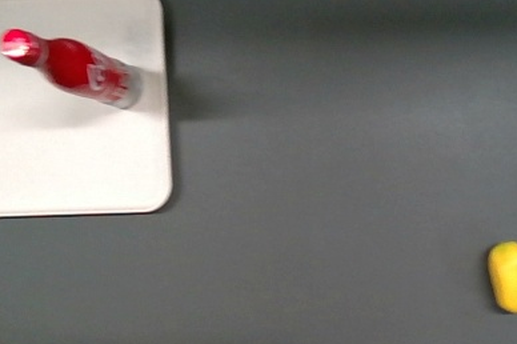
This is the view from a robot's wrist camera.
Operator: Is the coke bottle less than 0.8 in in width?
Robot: No
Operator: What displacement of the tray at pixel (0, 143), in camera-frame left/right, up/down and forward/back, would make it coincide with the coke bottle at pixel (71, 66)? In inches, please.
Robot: Right by 6.4 in; up by 1.9 in; back by 5.7 in
